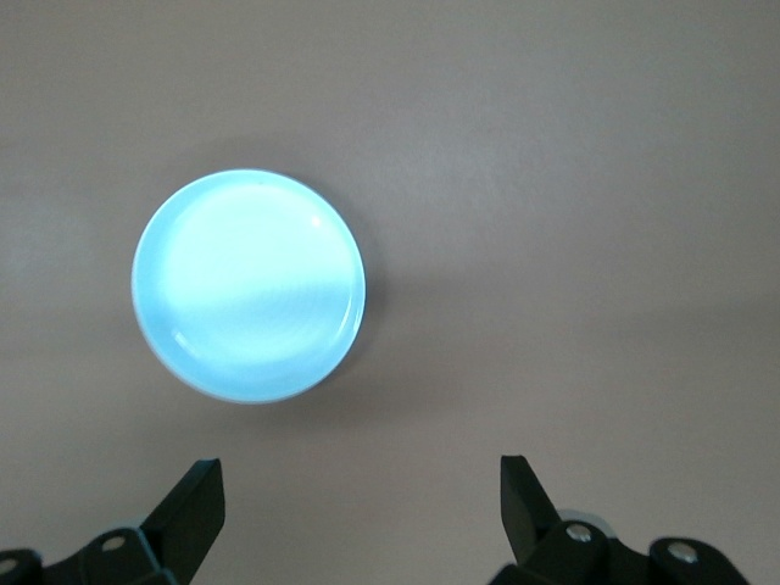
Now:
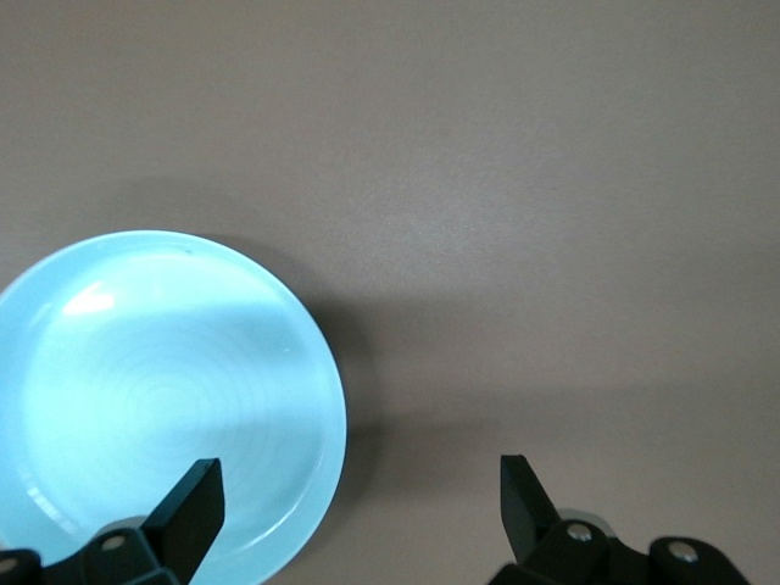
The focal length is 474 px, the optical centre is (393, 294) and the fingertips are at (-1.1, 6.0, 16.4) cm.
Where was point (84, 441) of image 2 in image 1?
[203, 305]
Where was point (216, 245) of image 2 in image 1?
[288, 180]
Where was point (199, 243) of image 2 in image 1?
[277, 179]
